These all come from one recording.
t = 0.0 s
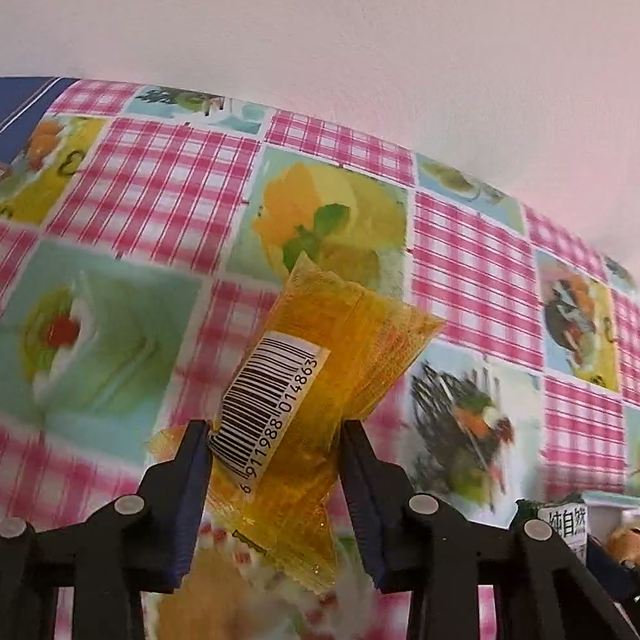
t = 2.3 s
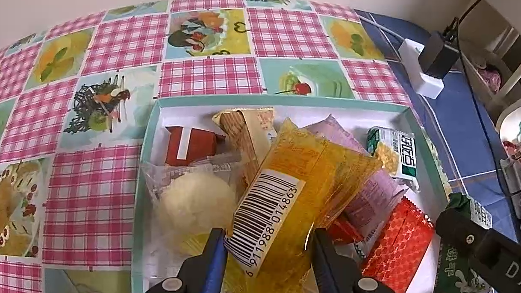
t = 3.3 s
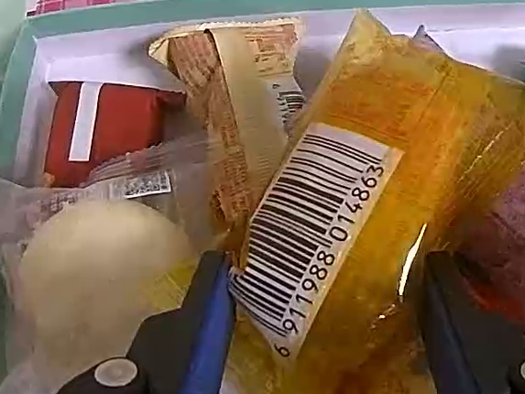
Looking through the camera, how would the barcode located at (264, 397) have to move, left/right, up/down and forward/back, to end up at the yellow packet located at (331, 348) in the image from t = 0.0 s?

2.0 cm right; 1.3 cm up; 0.6 cm forward

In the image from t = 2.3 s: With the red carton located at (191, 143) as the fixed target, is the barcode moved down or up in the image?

Up

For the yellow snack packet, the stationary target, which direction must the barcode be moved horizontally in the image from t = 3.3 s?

Right

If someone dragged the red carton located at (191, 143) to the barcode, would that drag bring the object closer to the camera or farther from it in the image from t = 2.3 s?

Closer

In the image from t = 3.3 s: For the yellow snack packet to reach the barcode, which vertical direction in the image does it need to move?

Down

